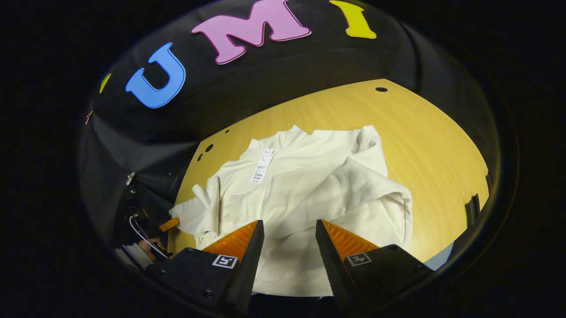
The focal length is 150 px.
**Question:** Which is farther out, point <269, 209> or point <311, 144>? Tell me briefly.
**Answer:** It would be point <311, 144>.

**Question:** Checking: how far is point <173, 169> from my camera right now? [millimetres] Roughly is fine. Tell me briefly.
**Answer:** It's roughly 722 mm from the lens.

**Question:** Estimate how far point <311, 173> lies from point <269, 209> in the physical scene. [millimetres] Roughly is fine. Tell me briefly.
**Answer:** Close to 120 mm.

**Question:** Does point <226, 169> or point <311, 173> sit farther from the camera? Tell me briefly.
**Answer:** The farther one is point <226, 169>.

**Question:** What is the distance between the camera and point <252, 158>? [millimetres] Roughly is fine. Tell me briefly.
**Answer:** About 436 mm from the camera.

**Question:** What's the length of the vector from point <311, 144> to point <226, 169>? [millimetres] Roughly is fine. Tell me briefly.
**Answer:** roughly 295 mm

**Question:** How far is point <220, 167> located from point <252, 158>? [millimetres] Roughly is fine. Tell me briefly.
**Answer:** They're about 141 mm apart.

